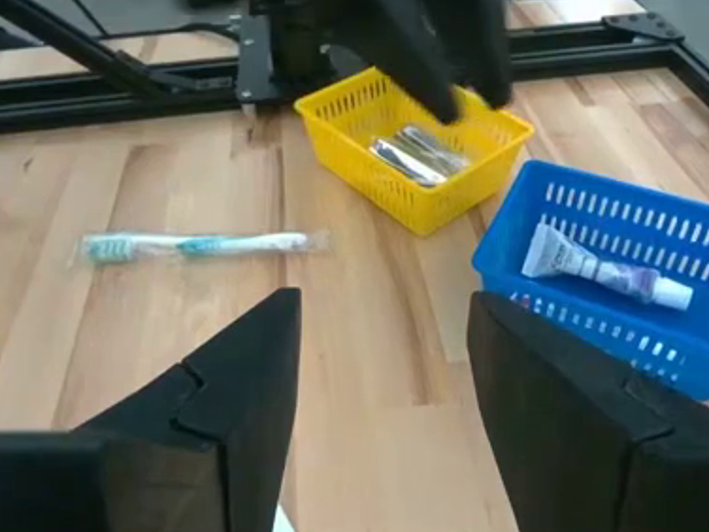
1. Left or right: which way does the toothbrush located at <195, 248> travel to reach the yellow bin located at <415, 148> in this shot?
right
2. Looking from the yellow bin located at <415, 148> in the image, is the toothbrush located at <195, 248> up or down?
down
